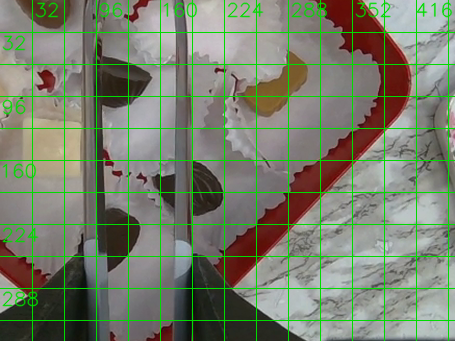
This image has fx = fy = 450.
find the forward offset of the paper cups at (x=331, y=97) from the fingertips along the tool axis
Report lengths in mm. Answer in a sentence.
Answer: Depth-wise, along the approach, the paper cups at (x=331, y=97) lie in front of the fingers by 112 mm.
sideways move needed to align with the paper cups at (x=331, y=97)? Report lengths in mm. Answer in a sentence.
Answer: Lining my fingers up with the paper cups at (x=331, y=97) takes a sideways move of 96 mm to the right.
